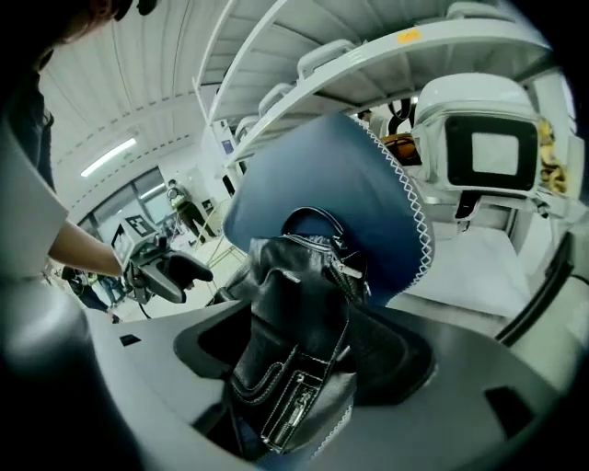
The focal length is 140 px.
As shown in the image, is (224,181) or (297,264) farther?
(224,181)

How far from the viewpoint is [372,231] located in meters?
0.17

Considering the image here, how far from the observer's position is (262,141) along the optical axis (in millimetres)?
783

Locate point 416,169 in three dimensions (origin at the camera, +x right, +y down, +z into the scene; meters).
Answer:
(0.486, -0.264, 0.422)

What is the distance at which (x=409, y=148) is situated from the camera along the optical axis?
389 millimetres

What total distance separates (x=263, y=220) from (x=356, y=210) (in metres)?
0.23

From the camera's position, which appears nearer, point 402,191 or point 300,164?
point 402,191

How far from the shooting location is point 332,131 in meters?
0.18

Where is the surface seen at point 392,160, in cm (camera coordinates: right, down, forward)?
(11.1, -8.6, 12.8)

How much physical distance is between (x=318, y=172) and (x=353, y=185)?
0.07 metres

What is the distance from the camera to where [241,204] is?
0.36 metres

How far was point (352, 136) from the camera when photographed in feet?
0.54

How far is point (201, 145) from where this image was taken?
3471 mm

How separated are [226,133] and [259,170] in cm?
513.9

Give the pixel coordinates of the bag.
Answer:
(294, 313)

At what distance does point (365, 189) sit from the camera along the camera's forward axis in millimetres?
163

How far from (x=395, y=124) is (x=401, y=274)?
1257 mm

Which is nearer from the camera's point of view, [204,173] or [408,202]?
[408,202]
